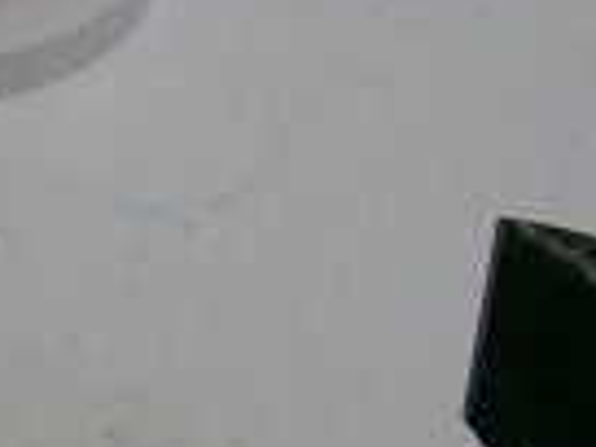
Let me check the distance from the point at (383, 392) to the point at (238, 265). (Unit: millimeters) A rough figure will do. Around 47 mm, point to point.
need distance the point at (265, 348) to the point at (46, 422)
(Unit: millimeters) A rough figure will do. The distance is about 54 mm.
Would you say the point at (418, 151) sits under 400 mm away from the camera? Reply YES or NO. YES
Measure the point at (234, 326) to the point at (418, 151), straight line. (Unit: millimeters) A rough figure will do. It's about 90 mm.
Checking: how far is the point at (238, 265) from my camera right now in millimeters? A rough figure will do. I'd estimate 237 mm.
